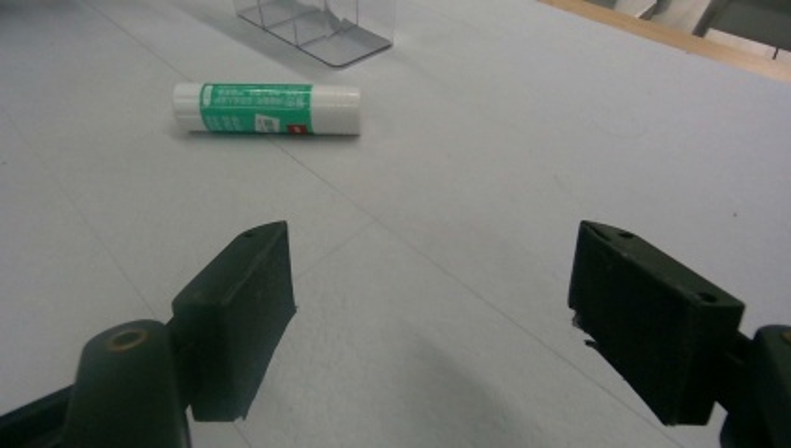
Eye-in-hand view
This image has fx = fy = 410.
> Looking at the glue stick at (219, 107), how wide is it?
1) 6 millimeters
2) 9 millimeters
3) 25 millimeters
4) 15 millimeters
3
